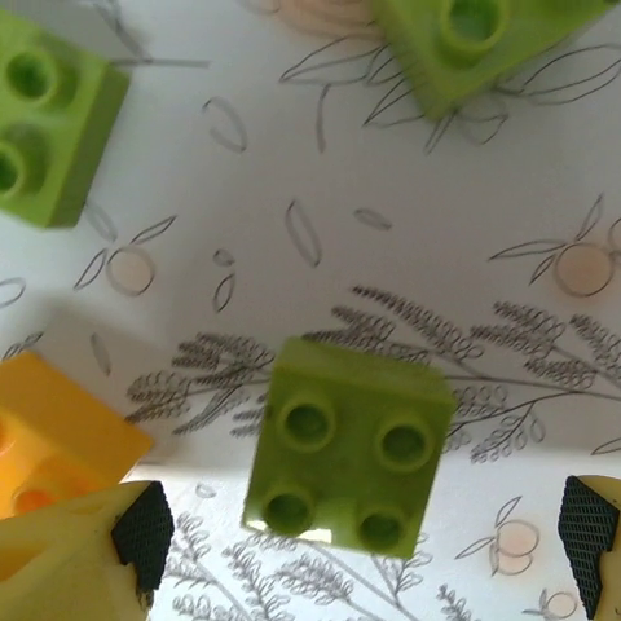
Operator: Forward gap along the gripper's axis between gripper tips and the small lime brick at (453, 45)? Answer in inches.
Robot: 0.4 in
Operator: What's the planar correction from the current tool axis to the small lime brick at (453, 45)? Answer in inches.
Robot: right: 0.5 in, up: 3.0 in
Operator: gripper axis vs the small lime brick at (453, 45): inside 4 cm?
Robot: no
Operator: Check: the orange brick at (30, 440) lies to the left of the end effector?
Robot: yes
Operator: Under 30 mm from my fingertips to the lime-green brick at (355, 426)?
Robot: yes
